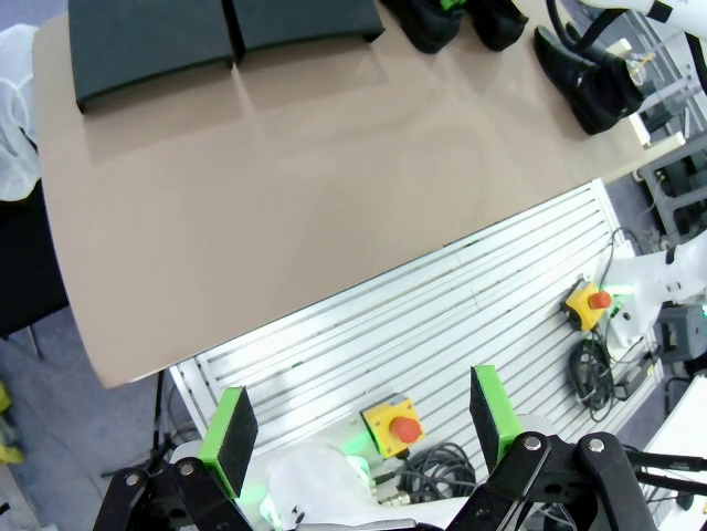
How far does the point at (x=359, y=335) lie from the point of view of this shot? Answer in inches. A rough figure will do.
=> About 26 in.
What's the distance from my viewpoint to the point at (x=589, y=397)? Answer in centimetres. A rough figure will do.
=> About 74 cm.
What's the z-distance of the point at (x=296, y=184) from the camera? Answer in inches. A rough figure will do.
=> About 20 in.
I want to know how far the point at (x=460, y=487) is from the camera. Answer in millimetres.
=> About 629 mm.
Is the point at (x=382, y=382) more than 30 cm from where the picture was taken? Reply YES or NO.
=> YES.
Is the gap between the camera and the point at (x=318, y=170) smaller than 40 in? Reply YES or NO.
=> YES.
